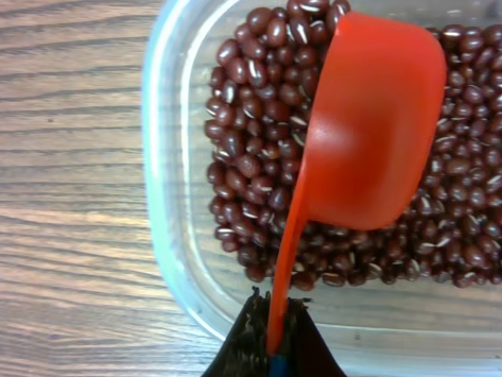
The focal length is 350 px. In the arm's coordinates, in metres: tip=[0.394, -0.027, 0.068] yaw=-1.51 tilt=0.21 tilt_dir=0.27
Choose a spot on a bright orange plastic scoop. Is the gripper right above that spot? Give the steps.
Bright orange plastic scoop: at (378, 100)
Spot straight below the gripper: (290, 227)
Gap right in the image ≈ 0.025 m
Gap up in the image ≈ 0.058 m
Image right, in the arm's axes = (cos(yaw), sin(yaw)) = (cos(-1.51), sin(-1.51)) = (0.061, -0.998)
Image up, in the arm's axes = (-sin(yaw), cos(yaw)) = (0.998, 0.061)
Move = gap right × image right + gap up × image up = 0.025 × (0.061, -0.998) + 0.058 × (0.998, 0.061) = (0.059, -0.021) m
New position = tip + move = (0.394, -0.027) + (0.059, -0.021) = (0.453, -0.048) m
Distance to move = √(0.059² + (-0.021)²) = 0.063 m
Lined up (within 0.02 m)? 0.063 ≥ 0.02, so no
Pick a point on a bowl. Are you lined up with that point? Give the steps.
Bowl: at (423, 329)
Spot straight below the gripper: (290, 227)
Gap right in the image ≈ 0.068 m
Gap up in the image ≈ -0.053 m
Image right, in the arm's axes = (cos(yaw), sin(yaw)) = (cos(-1.51), sin(-1.51)) = (0.061, -0.998)
Image up, in the arm's axes = (-sin(yaw), cos(yaw)) = (0.998, 0.061)
Move = gap right × image right + gap up × image up = 0.068 × (0.061, -0.998) + (-0.053) × (0.998, 0.061) = (-0.049, -0.071) m
New position = tip + move = (0.394, -0.027) + (-0.049, -0.071) = (0.345, -0.098) m
Distance to move = √((-0.049)² + (-0.071)²) = 0.086 m
Lined up (within 0.02 m)? 0.086 ≥ 0.02, so no
